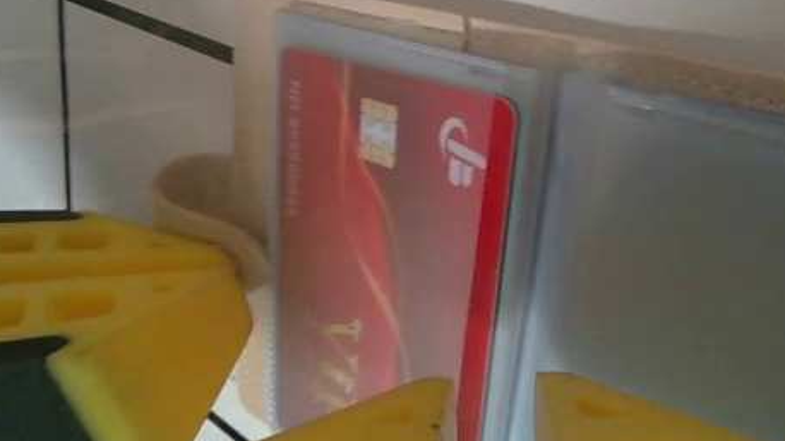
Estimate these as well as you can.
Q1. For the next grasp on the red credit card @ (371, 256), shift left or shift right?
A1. left

